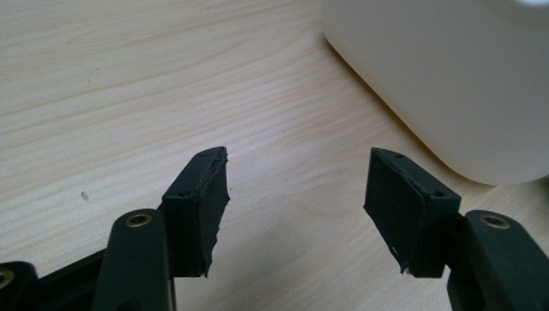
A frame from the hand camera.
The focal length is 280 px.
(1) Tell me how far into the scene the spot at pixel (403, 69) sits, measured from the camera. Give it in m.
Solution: It's 0.148 meters away.
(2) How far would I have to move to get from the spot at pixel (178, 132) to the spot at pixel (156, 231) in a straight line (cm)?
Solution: ~10.1 centimeters
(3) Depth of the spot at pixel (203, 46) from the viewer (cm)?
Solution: The spot at pixel (203, 46) sits about 19.5 centimeters away.
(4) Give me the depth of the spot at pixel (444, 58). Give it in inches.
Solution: It's 4.9 inches away.
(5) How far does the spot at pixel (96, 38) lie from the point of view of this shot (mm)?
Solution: The spot at pixel (96, 38) sits about 190 millimeters away.
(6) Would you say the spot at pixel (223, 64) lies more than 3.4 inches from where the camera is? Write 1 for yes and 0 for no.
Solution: 1
